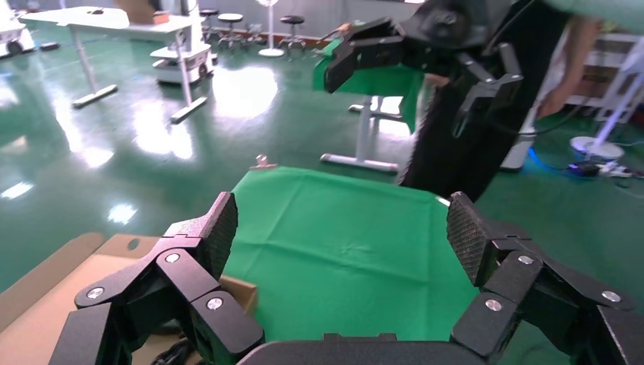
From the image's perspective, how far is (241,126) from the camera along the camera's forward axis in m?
2.649

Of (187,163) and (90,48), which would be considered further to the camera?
(90,48)

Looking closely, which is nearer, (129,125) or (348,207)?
(348,207)

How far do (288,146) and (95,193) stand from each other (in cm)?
124.4

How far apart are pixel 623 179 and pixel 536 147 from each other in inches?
22.15

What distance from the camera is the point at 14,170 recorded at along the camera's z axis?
2054mm

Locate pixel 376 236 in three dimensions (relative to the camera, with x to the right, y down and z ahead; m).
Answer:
(0.117, 0.108, 0.719)

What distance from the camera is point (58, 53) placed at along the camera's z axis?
12.812ft

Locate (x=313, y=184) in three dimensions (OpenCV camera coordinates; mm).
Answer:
(-24, -6, 858)

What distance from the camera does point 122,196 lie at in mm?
1907

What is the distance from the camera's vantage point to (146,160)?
2.209 m

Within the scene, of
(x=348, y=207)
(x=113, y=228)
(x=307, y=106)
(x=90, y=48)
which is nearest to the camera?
(x=348, y=207)

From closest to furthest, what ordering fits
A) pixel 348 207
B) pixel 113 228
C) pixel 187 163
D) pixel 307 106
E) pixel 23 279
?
pixel 23 279
pixel 348 207
pixel 113 228
pixel 187 163
pixel 307 106

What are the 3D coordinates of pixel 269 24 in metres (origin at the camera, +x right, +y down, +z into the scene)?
(-0.718, -2.206, 4.486)

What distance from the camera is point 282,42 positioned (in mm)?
4653

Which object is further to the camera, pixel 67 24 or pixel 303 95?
pixel 303 95

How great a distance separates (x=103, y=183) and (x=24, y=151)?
2.536 feet

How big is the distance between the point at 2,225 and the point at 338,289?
1.994 m

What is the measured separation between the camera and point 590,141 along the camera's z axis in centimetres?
255.3

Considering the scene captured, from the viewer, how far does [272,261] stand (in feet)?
2.124

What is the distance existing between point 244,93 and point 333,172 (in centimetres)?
152.3

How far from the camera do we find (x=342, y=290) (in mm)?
602

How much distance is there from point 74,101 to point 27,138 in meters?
0.635
